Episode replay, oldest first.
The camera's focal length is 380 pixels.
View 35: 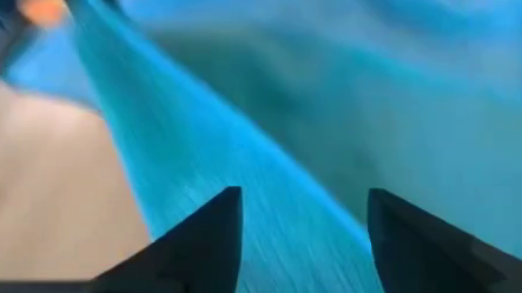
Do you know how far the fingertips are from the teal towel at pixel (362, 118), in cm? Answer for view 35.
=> about 13.2cm
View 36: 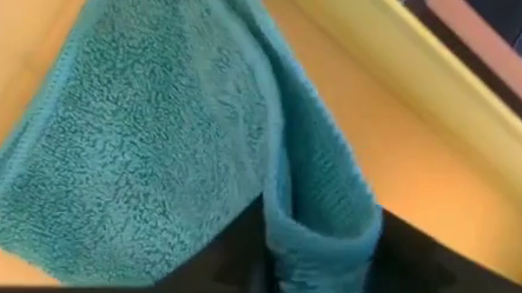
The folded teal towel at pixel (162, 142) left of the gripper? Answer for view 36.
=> yes
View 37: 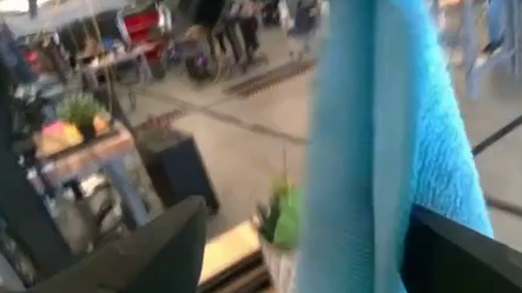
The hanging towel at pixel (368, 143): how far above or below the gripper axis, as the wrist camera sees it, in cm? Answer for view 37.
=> up 2.5cm
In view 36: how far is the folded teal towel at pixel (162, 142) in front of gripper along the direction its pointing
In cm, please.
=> about 4.7cm
